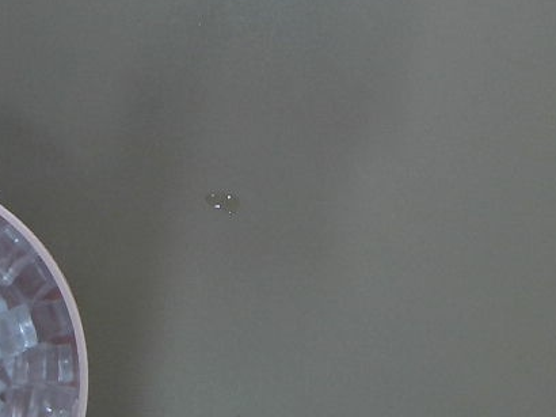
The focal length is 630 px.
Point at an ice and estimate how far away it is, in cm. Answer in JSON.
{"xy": [48, 363], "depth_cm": 32.5}
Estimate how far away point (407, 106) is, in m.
0.409
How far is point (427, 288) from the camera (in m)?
0.397
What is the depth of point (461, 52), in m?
0.416
